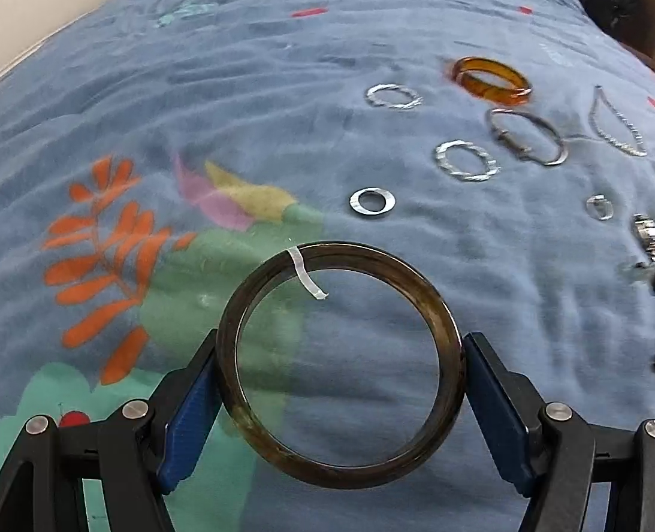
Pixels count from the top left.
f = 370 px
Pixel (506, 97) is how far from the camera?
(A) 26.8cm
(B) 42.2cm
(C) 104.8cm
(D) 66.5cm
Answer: (A) 26.8cm
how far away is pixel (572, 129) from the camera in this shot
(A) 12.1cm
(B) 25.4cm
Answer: (B) 25.4cm
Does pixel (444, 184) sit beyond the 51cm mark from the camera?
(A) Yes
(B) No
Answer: (B) No
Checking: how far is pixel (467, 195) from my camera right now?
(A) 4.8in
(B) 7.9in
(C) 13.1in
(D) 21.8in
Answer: (B) 7.9in
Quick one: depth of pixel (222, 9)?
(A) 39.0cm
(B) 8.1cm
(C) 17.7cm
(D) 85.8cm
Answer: (A) 39.0cm
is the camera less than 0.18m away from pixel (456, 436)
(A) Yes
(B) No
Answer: (A) Yes
